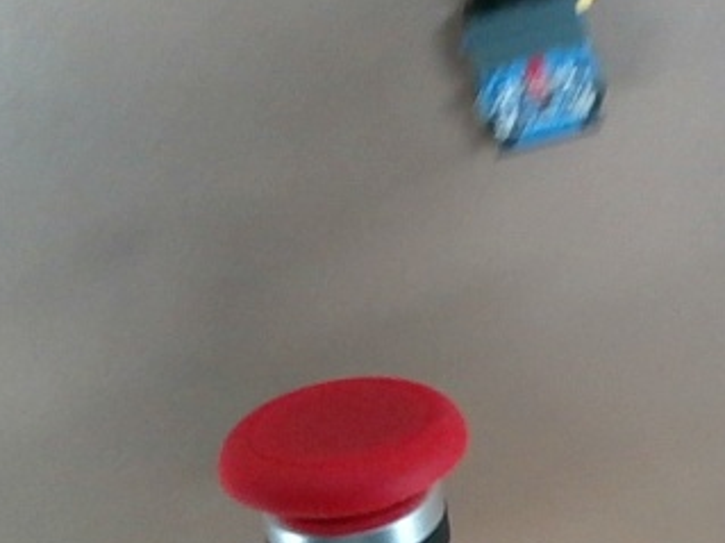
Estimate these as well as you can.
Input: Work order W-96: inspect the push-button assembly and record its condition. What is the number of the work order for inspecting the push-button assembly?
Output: Work order W-96
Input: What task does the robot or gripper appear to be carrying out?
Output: Possibly approaching or pressing a button
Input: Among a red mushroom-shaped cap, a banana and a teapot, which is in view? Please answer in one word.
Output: Cap
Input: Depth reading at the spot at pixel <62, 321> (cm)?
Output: 33.5
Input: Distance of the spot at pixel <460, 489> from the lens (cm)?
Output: 35.1
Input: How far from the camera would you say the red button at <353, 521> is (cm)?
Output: 13.2
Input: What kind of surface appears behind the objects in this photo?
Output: The objects are seen against a plain, greyish-brown surface.
